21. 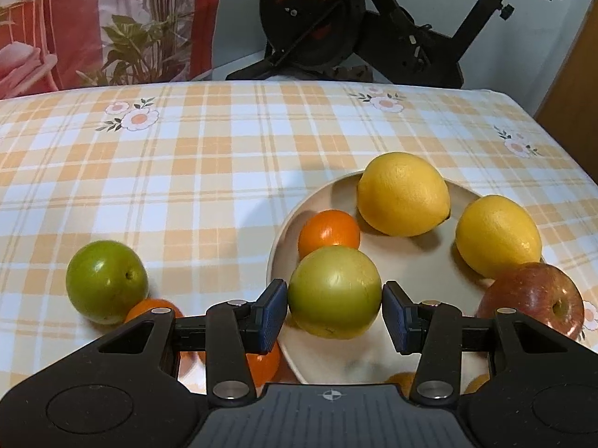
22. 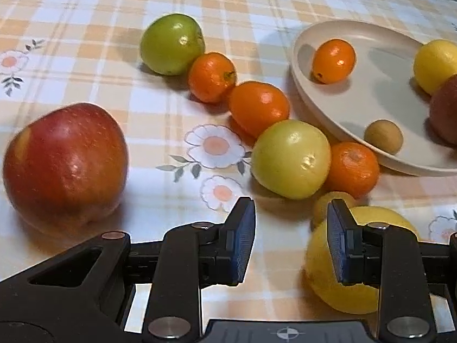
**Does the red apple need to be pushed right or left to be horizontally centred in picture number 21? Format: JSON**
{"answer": "left"}

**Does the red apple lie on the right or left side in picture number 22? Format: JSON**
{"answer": "left"}

